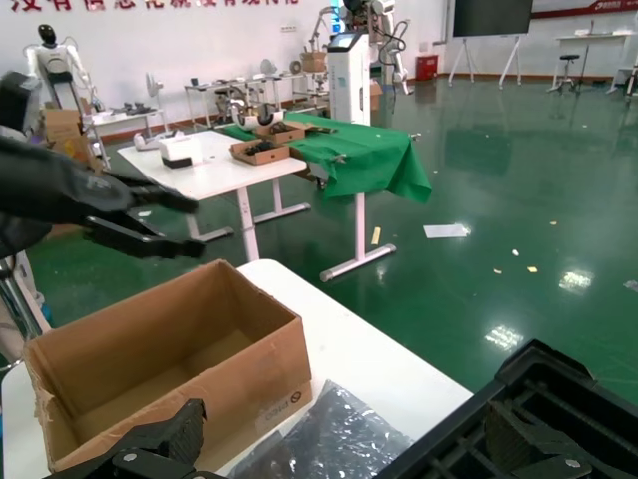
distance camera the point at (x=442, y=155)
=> 406.3 centimetres
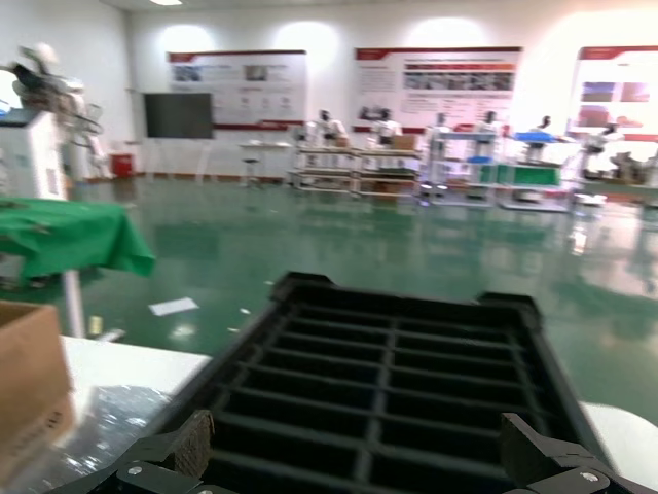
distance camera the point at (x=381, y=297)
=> 54.4 centimetres
